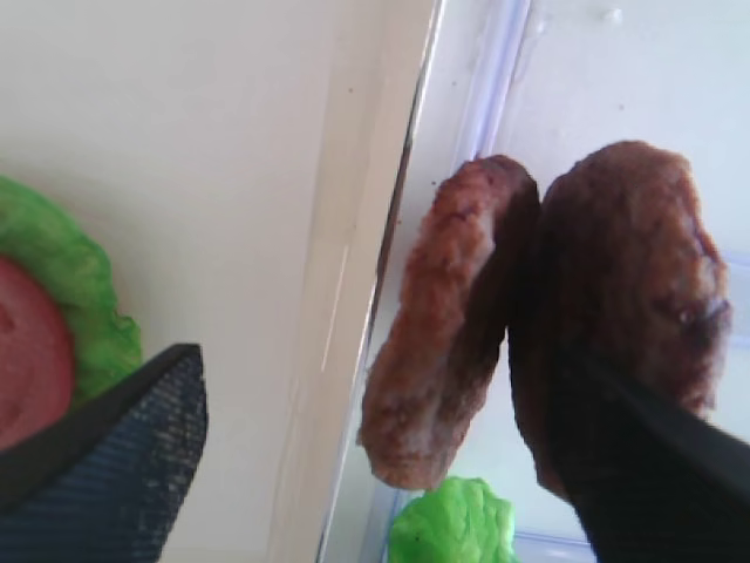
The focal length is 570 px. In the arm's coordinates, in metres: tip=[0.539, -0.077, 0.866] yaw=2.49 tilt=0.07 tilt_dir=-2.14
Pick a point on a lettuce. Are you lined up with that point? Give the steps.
Lettuce: pixel (459, 522)
Spot straight below the gripper: (376, 380)
Error right in the image ≈ 0.031 m
Error up in the image ≈ -0.088 m
Image right, in the arm's axes = (cos(yaw), sin(yaw)) = (cos(2.49), sin(2.49)) = (-0.795, 0.606)
Image up, in the arm's axes = (-sin(yaw), cos(yaw)) = (-0.606, -0.795)
Move = error right × image right + error up × image up = 0.031 × (-0.795, 0.606) + (-0.088) × (-0.606, -0.795) = (0.029, 0.089) m
Goal = tip + move = (0.539, -0.077) + (0.029, 0.089) = (0.568, 0.012) m
Length of the move = √(0.029² + 0.089²) = 0.094 m
Lined up (within 0.02 m)? 0.094 ≥ 0.02, so no
